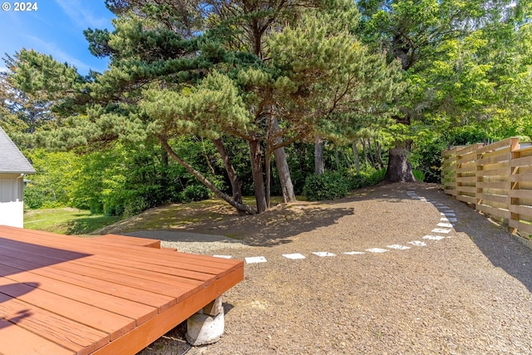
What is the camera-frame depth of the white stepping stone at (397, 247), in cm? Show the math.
Opposite edges: (387, 245), (410, 248)
True size parallel to the image plane: about 35.3 cm
Size in the image = sqrt((410 - 387)^2 + (248 - 245)^2) = 23 px
Focal length: about 280 px
Depth = focal length * true size / size in the image = 280 * 35.3 / 23 = 429.7 cm
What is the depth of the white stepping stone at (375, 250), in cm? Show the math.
Opposite edges: (365, 250), (388, 250)
True size parallel to the image plane: about 33.6 cm
Size in the image = 388 - 365 = 23 px
Depth = focal length * true size / size in the image = 280 * 33.6 / 23 = 409.0 cm
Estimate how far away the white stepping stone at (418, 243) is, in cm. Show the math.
Opposite edges: (407, 242), (426, 244)
True size parallel to the image plane: about 29.0 cm
Size in the image = sqrt((426 - 407)^2 + (244 - 242)^2) = 19 px
Depth = focal length * true size / size in the image = 280 * 29.0 / 19 = 427.4 cm
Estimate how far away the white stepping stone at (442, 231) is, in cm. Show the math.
Opposite edges: (432, 230), (450, 232)
True size parallel to the image plane: about 31.6 cm
Size in the image = sqrt((450 - 432)^2 + (232 - 230)^2) = 18 px
Depth = focal length * true size / size in the image = 280 * 31.6 / 18 = 491.6 cm
